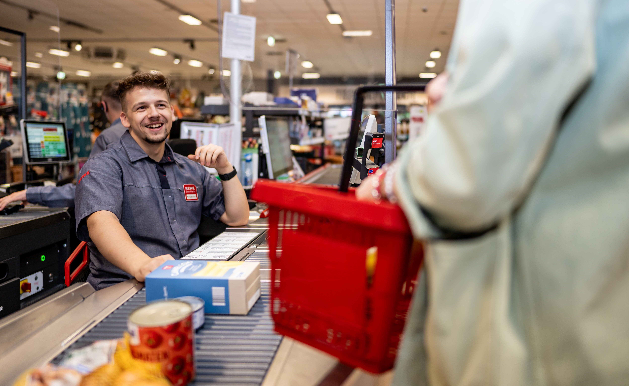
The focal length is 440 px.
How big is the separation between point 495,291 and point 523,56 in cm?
29

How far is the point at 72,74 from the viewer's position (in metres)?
16.6

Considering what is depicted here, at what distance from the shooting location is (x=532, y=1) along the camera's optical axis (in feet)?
1.73

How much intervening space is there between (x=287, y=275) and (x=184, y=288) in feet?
1.20

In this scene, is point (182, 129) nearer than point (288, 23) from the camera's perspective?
Yes

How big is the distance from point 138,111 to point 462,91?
1935mm

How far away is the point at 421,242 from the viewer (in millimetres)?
783

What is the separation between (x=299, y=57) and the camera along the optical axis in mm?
10281

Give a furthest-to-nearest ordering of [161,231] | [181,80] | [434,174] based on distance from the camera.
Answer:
[181,80] → [161,231] → [434,174]

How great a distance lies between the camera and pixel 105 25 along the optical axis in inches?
379

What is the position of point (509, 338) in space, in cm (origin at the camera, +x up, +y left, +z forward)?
(-19, -25, 57)

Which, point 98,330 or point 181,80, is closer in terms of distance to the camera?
point 98,330

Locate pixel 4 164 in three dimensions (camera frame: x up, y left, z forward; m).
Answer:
(0.39, 4.18, 5.97)

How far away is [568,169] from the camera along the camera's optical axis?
1.88ft

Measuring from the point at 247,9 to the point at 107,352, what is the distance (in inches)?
160

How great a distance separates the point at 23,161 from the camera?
490 centimetres

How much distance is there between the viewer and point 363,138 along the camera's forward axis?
84.9 inches

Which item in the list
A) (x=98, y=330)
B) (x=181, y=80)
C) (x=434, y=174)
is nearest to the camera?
(x=434, y=174)

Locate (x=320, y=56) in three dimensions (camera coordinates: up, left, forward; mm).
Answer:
(4233, -198, 13805)

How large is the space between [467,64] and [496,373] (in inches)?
15.6

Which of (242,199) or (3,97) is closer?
(242,199)

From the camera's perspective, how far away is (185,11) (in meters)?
8.59

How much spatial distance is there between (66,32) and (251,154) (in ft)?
29.5
